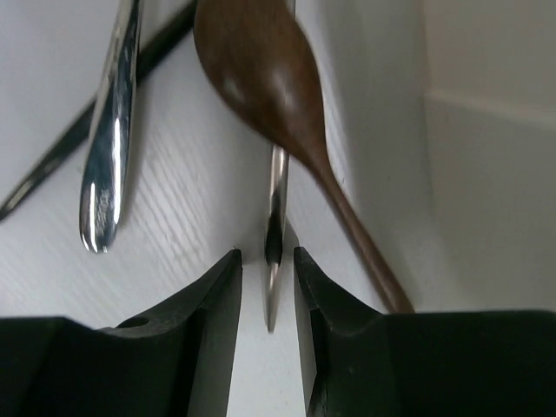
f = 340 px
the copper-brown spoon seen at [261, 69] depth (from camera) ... 10.5 centimetres.
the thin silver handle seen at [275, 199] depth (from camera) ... 13.8 centimetres.
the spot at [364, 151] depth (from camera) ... 13.4 centimetres.
